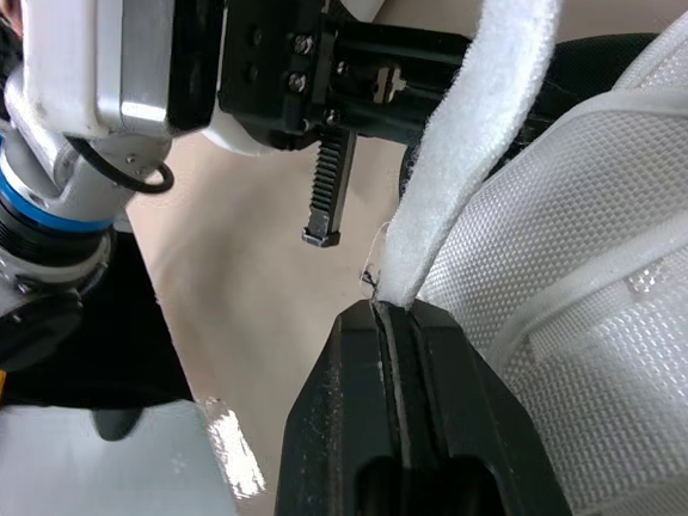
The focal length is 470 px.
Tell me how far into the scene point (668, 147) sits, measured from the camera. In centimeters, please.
8.7cm
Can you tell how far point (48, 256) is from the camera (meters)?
0.235m
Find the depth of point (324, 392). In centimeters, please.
6.5cm
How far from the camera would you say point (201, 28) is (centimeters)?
10.0cm
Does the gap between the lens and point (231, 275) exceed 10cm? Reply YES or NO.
YES
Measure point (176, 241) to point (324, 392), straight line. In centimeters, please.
27.3cm
